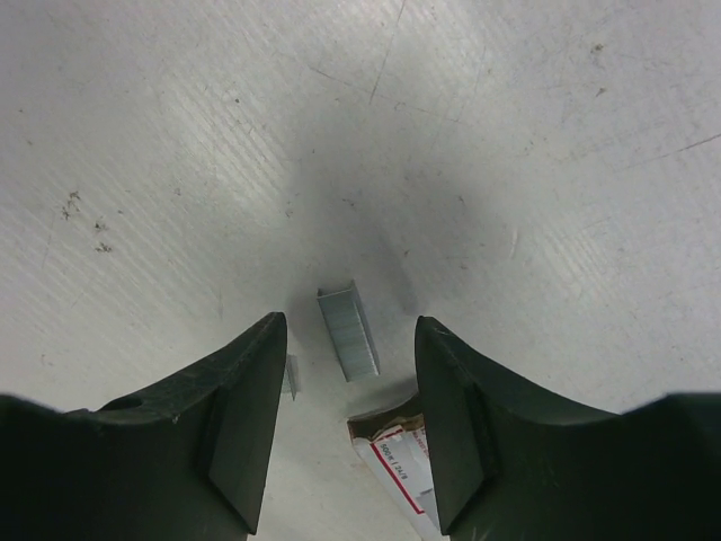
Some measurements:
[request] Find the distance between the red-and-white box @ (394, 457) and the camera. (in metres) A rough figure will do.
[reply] 0.17 m
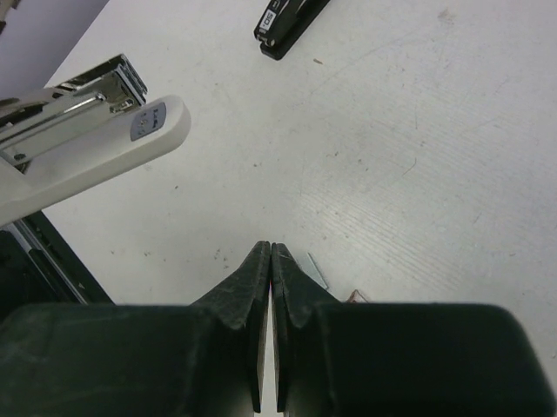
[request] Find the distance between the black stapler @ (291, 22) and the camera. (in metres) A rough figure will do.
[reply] 0.38 m
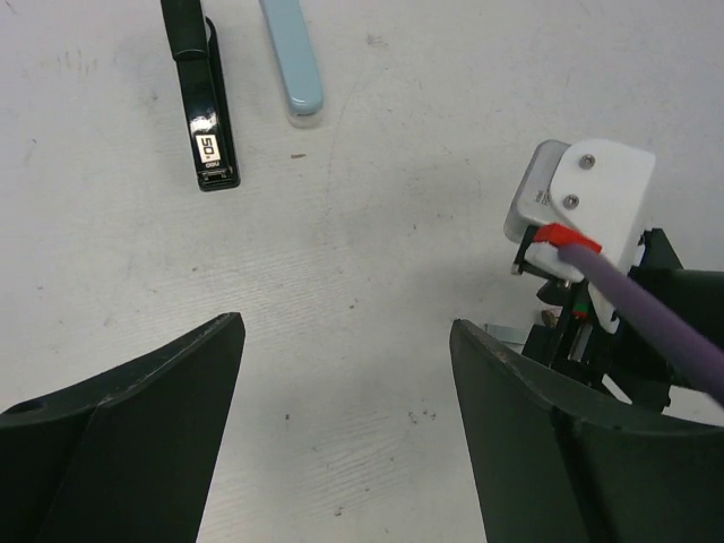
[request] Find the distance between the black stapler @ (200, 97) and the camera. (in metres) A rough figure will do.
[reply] 0.32 m
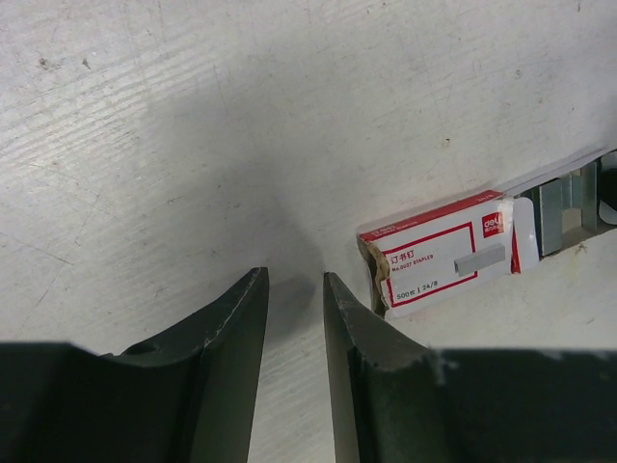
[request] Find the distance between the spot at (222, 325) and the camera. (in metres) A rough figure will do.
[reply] 0.09 m
